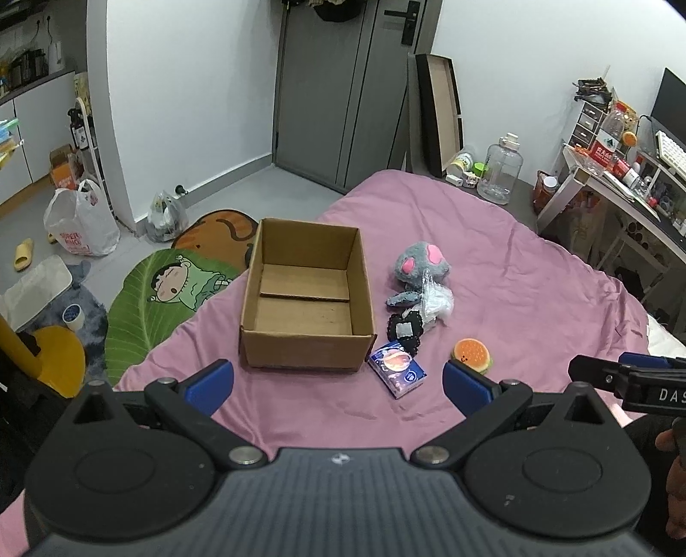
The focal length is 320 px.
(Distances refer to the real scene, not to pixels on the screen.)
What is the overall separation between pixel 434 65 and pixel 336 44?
564 millimetres

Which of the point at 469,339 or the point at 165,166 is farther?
the point at 165,166

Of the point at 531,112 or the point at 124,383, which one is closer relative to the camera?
the point at 124,383

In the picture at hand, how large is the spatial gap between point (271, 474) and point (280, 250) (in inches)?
17.92

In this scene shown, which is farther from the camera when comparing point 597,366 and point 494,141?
point 494,141

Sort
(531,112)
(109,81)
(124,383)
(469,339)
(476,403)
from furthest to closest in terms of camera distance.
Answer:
1. (531,112)
2. (109,81)
3. (469,339)
4. (124,383)
5. (476,403)

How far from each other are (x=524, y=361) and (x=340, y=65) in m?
1.383

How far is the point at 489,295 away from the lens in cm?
54.1

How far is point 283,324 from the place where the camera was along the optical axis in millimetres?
444

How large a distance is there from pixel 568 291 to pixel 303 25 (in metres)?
1.528

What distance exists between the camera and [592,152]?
564 mm

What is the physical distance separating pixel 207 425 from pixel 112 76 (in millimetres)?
1232

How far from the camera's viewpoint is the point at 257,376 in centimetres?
38.6

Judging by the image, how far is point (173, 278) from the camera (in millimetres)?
1044

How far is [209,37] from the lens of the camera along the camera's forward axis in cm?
91.7

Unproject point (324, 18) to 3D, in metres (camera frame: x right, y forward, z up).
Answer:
(-0.066, 0.992, 1.132)

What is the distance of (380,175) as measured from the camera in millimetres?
798

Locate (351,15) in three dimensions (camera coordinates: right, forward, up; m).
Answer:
(0.047, 0.978, 1.135)

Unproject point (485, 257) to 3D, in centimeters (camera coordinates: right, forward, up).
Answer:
(30.3, 61.7, 6.0)

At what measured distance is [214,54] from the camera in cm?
99.6

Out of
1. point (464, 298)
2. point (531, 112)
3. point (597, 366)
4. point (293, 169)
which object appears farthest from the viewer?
point (293, 169)

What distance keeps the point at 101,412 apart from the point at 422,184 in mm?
817

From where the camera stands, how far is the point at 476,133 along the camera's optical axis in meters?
1.088
